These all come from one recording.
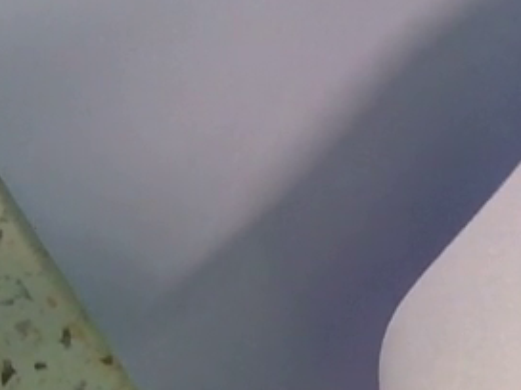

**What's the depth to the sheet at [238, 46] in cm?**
Approximately 11.9 cm

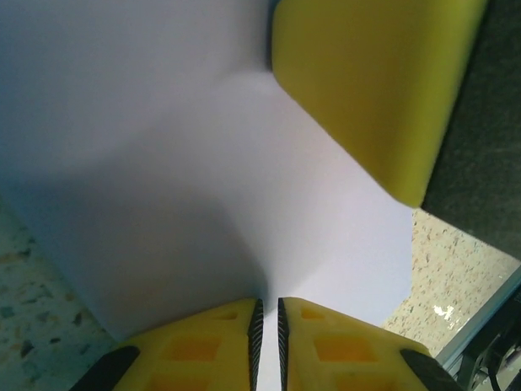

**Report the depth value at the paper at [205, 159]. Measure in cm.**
Approximately 6.7 cm

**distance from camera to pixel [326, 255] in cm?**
Approximately 10.4 cm

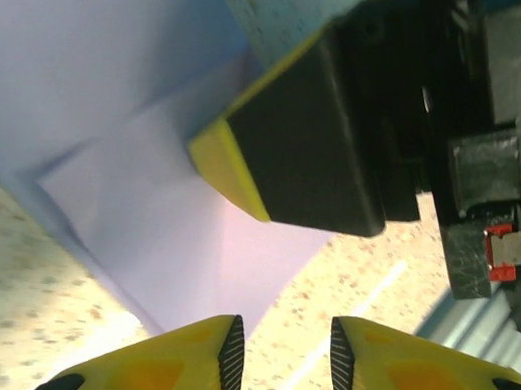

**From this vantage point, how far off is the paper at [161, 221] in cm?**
Approximately 14.5 cm

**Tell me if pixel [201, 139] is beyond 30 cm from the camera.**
No

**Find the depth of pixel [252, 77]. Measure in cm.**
Approximately 15.8 cm

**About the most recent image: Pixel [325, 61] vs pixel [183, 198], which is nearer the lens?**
Pixel [325, 61]

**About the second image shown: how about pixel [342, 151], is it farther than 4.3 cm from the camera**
Yes

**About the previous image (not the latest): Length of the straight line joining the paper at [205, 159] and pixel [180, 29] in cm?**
Approximately 2.4 cm

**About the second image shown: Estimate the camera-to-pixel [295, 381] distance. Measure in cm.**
Approximately 5.9 cm

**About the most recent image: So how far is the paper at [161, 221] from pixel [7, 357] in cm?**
Approximately 6.1 cm

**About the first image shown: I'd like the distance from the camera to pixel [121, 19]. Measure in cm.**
Approximately 11.5 cm

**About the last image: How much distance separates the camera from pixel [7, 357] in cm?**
Approximately 12.5 cm

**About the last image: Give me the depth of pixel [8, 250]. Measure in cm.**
Approximately 12.2 cm

